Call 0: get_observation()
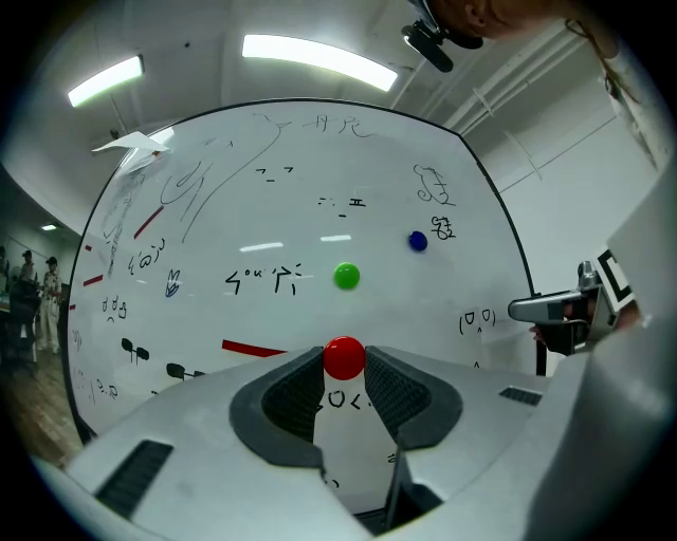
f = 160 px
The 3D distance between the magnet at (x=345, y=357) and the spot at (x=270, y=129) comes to forty-one centimetres.
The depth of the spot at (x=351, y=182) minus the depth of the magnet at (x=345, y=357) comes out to twelve centimetres.
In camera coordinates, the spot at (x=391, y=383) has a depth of eight centimetres.
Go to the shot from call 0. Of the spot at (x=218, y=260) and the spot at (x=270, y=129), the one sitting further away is the spot at (x=270, y=129).
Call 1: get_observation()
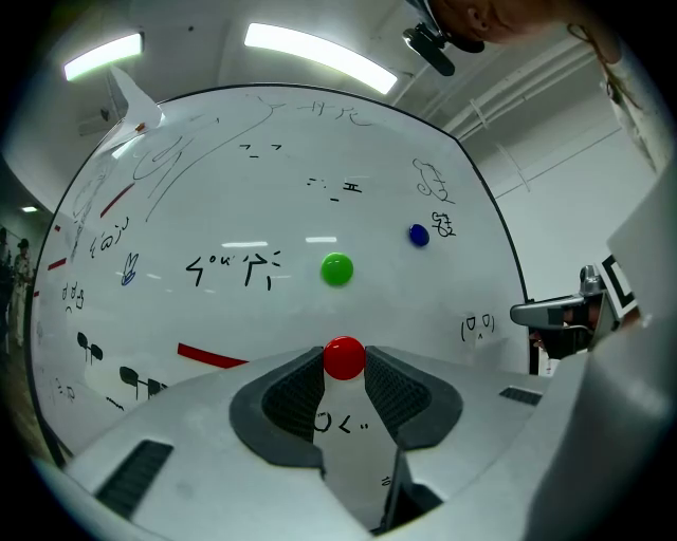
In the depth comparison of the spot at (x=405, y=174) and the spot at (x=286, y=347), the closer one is the spot at (x=286, y=347).
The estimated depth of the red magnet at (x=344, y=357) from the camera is eleven centimetres.
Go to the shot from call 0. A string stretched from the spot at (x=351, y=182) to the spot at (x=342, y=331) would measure twenty-one centimetres.
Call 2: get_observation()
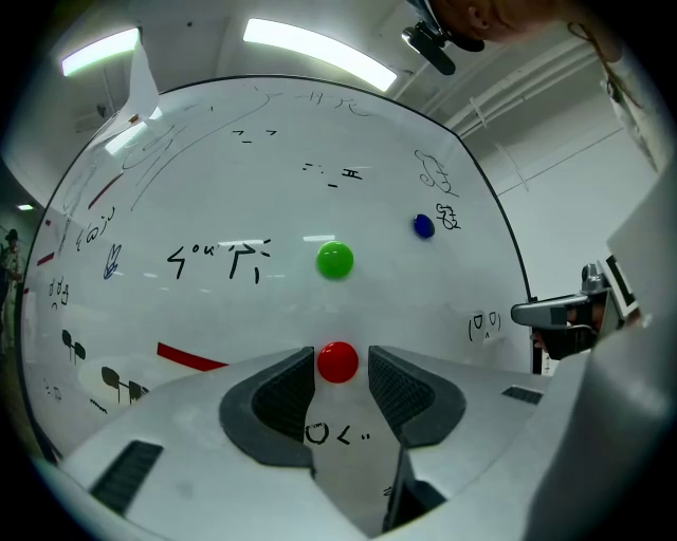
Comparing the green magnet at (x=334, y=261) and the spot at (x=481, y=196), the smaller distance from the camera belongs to the green magnet at (x=334, y=261).
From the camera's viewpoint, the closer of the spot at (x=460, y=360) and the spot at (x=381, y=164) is the spot at (x=460, y=360).
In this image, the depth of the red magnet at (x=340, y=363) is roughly eleven centimetres.
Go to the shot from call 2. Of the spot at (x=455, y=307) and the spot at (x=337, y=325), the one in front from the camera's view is the spot at (x=337, y=325).
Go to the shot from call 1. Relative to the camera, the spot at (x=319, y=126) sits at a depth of twenty-two centimetres.
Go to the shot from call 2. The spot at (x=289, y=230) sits thirteen centimetres from the camera.
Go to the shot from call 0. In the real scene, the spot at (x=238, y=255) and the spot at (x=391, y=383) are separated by twenty centimetres, point to point.
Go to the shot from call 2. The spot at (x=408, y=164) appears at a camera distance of twenty-one centimetres.
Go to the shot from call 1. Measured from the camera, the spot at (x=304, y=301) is fourteen centimetres away.
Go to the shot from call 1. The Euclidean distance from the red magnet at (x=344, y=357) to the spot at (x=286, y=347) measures five centimetres.
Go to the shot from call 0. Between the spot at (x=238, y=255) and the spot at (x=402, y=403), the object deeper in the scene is the spot at (x=238, y=255).
